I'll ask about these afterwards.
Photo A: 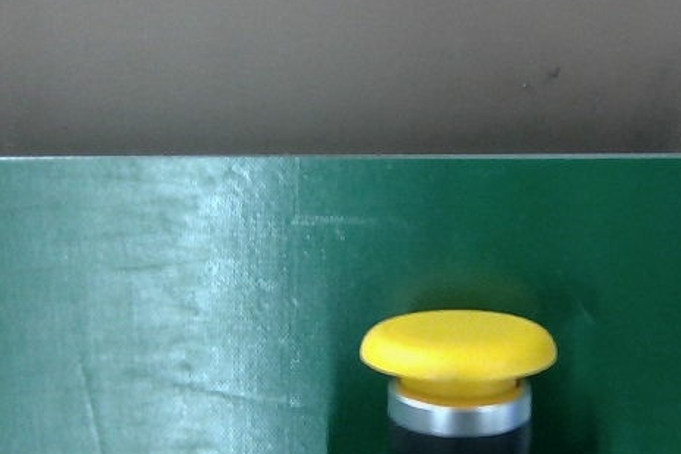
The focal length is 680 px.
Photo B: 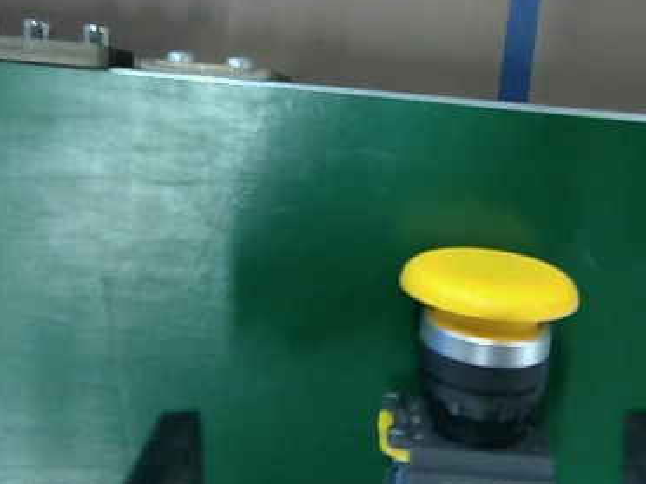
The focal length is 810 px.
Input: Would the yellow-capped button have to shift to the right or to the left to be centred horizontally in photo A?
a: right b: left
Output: b
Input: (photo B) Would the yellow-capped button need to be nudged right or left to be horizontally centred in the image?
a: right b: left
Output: b
